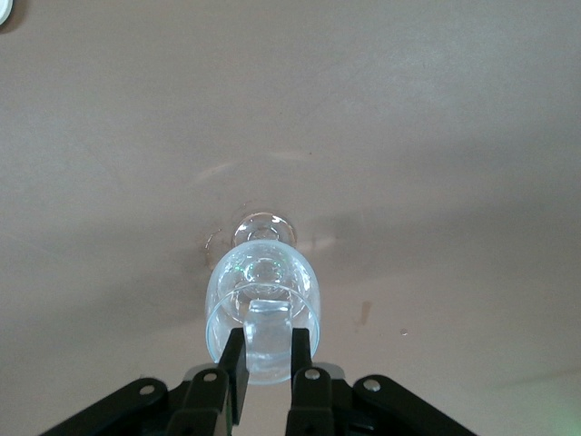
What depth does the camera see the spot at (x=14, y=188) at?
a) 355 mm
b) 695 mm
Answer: a
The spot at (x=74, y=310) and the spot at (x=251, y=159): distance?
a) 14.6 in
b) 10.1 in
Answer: b
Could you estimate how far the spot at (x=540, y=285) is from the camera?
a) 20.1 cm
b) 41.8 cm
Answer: b
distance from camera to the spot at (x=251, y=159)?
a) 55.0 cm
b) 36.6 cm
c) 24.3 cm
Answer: b
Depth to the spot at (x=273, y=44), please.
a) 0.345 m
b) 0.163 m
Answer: a
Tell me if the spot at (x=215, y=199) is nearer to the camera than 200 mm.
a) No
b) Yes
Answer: a
